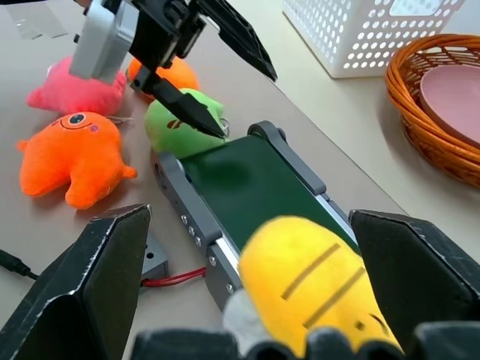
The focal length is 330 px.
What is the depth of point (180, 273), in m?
0.27
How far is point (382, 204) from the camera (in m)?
0.34
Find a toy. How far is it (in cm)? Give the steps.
Location: (77, 151)
Edge pixels: (24, 192), (119, 135)
Apparent size = sqrt((119 - 24)^2 + (192 - 135)^2) = 111 px
Real size: about 9.5 cm
Distance from the camera = focal length * real size / apparent size = 330 * 9.5 / 111 = 28.2 cm
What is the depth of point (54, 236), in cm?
27.4
